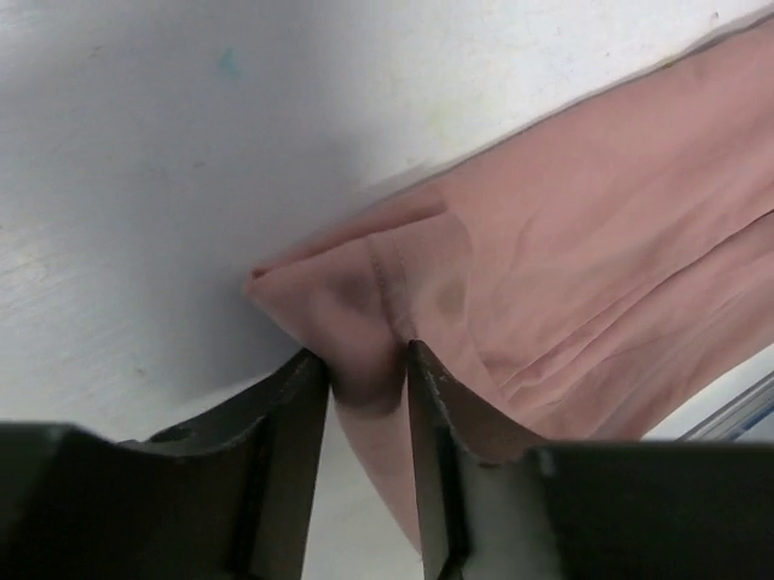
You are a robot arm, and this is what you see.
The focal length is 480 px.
Is a pink cloth in the frame? Answer yes or no. yes
